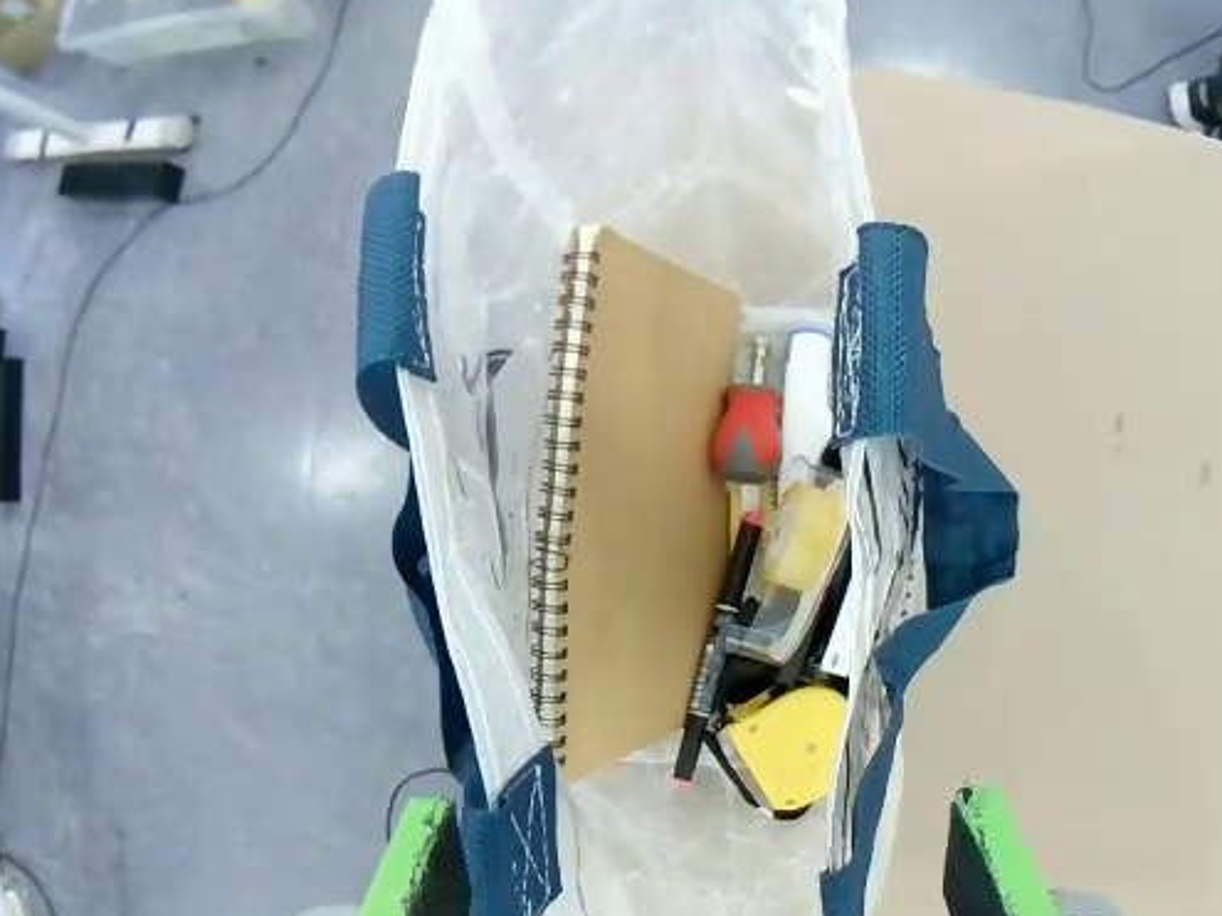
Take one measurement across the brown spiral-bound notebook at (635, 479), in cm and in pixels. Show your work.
Real span ≈ 21.0 cm
Edges: (610, 762), (655, 256)
Span in pixels = sqrt((655 - 610)^2 + (762 - 256)^2) = 508 px
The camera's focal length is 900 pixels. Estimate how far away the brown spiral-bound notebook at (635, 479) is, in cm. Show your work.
Distance from the camera = focal length * real span / span in pixels = 900 * 21.0 / 508 = 37.2 cm
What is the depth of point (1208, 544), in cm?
43.3
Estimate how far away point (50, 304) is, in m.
1.311
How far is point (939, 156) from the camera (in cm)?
42.6
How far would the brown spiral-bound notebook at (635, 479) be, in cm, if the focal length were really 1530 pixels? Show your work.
Distance from the camera = focal length * real span / span in pixels = 1530 * 21.0 / 508 = 63.2 cm
